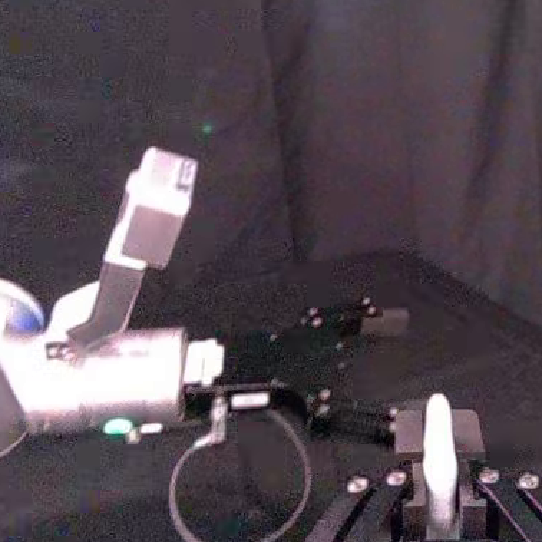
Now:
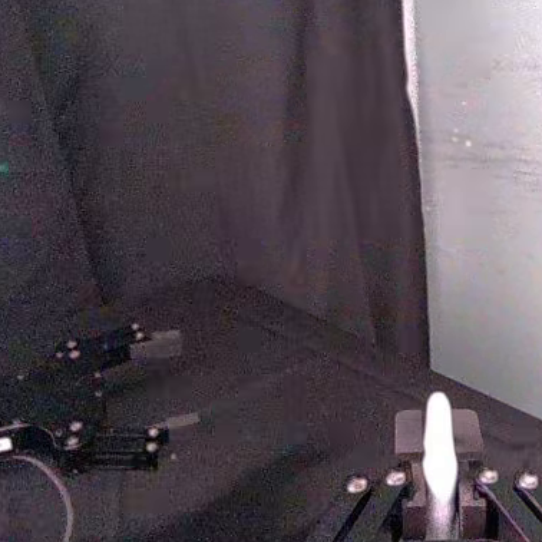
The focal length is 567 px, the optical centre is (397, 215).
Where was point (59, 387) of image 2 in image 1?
[306, 352]
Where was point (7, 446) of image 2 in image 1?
[265, 401]
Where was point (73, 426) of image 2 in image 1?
[323, 394]
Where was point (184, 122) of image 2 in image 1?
[386, 98]
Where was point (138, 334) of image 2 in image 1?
[370, 309]
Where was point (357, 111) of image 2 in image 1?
out of view
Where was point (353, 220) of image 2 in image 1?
[538, 208]
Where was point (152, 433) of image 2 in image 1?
[393, 413]
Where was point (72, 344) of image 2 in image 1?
[313, 311]
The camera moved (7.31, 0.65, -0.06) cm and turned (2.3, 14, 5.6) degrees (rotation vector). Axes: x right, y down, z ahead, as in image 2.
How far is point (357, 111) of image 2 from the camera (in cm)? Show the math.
Match in image 1: out of view, so can't triangulate
Depth by eye ~ 88.5 cm
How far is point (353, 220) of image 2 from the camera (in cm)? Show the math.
Match in image 1: (538, 208)
Lens distortion: small
Corrected for the turn = (538, 208) rotated by (-2.3, -14, -5.6) degrees = (397, 224)
Disparity in x = 397 - 353 = 44 px
Pixels from centre = 397 - 397 = 0 px
Depth = (focal length * move right - pixels from centre * move ahead) / disparity = (567 * 7.31 - 0 * (-0.06)) / 44 = (4144.77 - 0) / 44 = 4144.77 / 44 = 94.2 cm
